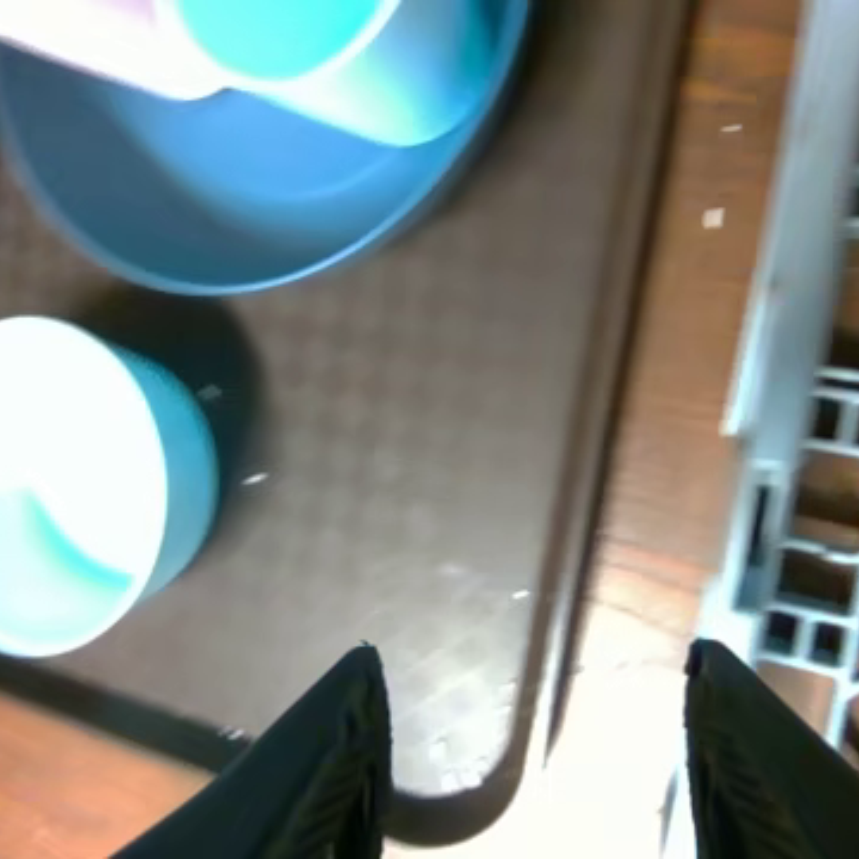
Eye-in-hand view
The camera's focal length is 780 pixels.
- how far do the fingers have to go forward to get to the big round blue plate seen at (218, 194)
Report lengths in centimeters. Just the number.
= 23.4
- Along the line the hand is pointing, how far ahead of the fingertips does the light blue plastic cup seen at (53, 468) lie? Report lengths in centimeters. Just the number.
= 21.5
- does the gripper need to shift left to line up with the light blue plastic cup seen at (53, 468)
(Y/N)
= Y
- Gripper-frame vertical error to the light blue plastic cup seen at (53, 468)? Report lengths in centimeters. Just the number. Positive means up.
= -8.0
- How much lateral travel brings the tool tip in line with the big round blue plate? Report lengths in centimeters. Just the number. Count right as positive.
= -11.8
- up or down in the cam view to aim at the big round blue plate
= up
